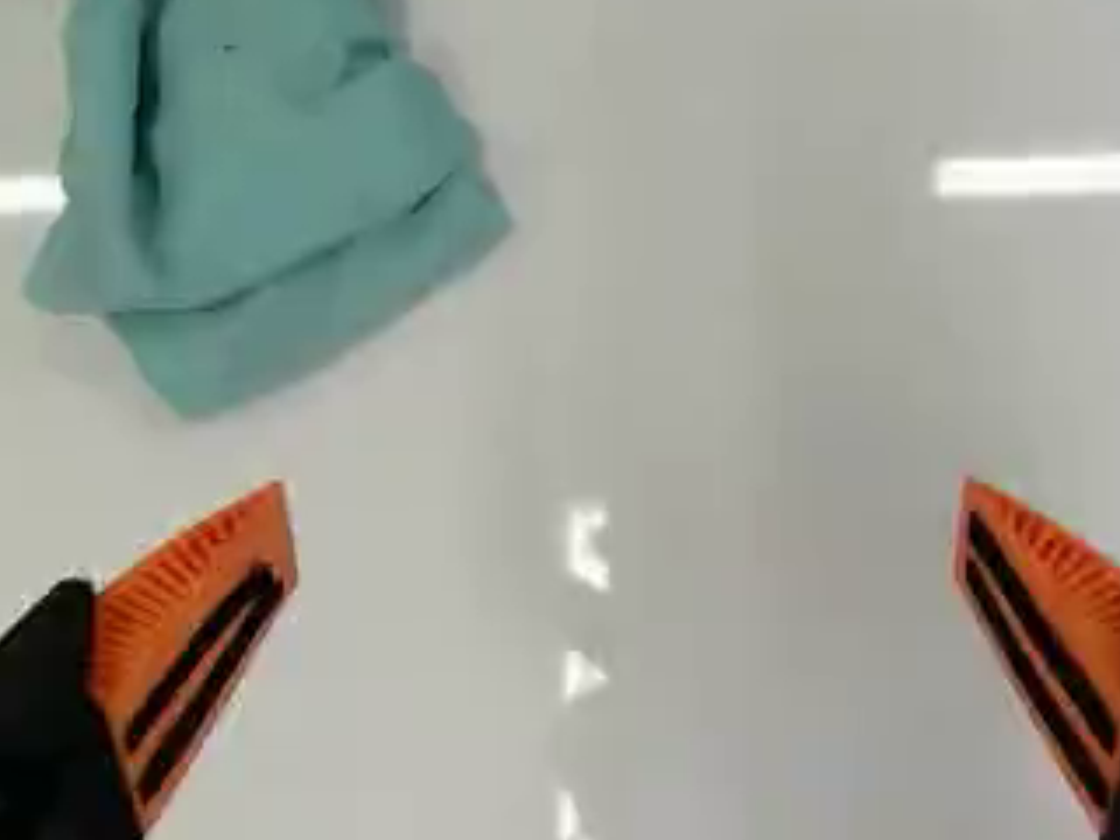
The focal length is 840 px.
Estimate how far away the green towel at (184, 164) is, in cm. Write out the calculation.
True size ≈ 17.9 cm
Endpoints: (32, 263), (394, 29)
Apparent size = √((394 − 32)² + (263 − 29)²) = 431 px
Distance = focal length × true size / apparent size = 840 × 17.9 / 431 = 34.9 cm
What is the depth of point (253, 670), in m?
0.33
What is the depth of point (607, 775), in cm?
31.6
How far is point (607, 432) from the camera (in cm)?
34.7
